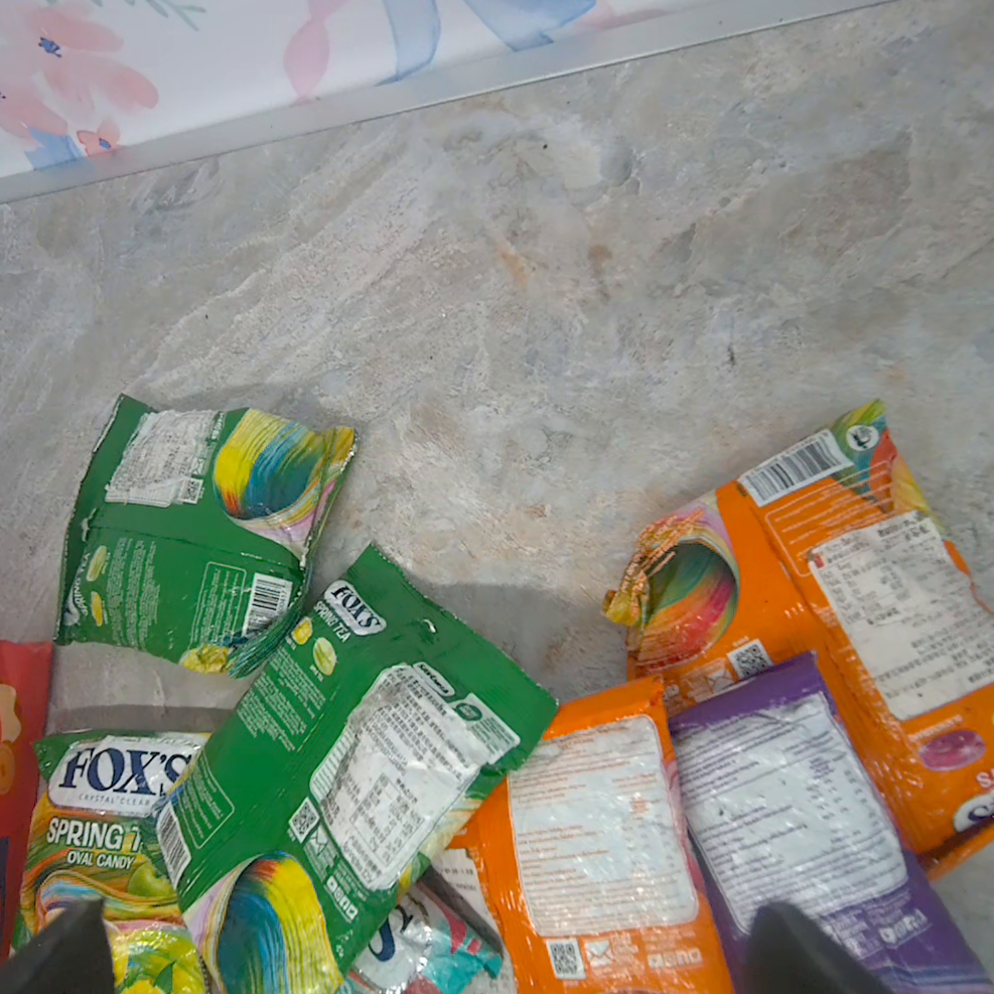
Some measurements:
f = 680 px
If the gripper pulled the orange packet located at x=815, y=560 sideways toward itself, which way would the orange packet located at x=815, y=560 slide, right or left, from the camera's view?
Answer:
left
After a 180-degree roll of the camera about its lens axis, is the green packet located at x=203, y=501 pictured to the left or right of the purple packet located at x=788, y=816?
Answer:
right
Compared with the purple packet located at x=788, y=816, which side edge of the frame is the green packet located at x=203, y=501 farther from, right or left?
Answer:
right
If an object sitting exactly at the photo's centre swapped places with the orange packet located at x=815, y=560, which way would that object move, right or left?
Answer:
right
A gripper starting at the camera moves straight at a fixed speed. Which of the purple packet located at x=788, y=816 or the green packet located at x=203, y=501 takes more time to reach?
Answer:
the green packet
